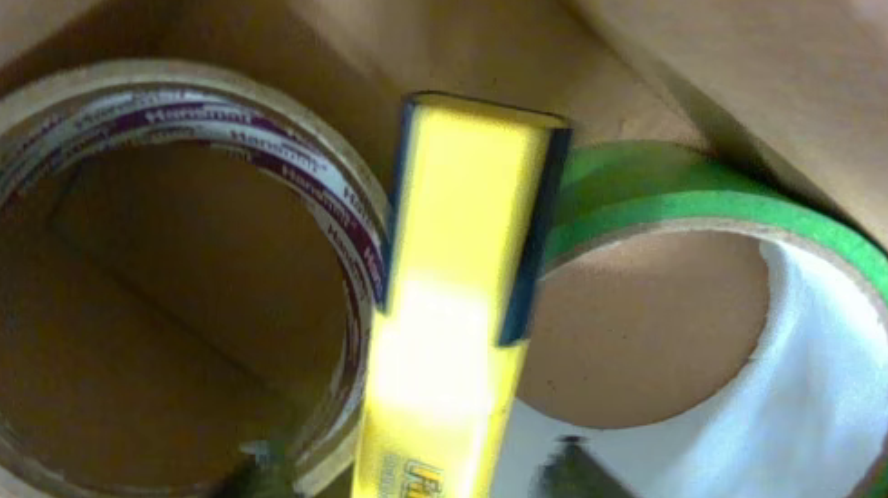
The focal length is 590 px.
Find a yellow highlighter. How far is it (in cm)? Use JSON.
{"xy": [484, 151], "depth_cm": 7.2}
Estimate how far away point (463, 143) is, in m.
0.072
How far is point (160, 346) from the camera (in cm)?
16.1
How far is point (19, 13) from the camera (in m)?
0.092
